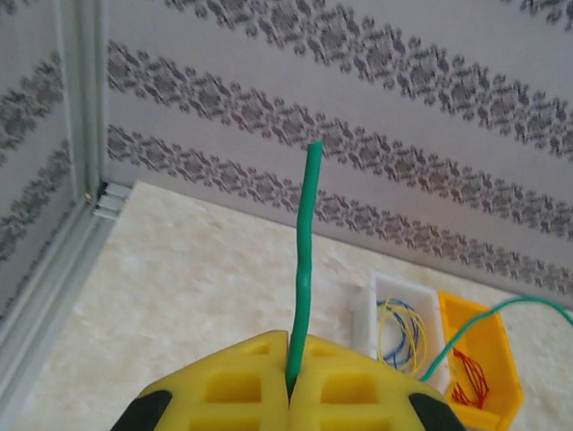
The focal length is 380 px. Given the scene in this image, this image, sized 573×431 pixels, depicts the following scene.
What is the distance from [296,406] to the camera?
6.6 centimetres

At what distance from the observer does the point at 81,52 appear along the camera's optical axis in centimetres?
44.5

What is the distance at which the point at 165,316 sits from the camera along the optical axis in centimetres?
51.7

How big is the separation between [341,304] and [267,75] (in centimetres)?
37.4

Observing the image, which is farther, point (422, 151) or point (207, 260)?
point (207, 260)

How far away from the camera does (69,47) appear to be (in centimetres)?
43.2

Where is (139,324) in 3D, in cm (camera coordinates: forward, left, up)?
(49.9, 19.4, -14.3)

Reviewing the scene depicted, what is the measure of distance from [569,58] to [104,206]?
0.668 metres

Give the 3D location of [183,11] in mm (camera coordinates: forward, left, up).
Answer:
(425, 116, 231)

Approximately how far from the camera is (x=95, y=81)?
487mm

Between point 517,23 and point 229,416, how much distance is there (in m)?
0.498

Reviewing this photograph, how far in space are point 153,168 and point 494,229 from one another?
0.588 meters

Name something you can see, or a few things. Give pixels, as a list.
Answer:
- green cable (302, 258)

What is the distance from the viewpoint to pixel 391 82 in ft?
1.551

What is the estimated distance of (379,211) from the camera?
647 mm

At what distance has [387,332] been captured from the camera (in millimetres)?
608

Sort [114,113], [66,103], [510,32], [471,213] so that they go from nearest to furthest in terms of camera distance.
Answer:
[510,32], [66,103], [114,113], [471,213]

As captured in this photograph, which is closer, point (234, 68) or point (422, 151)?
point (234, 68)
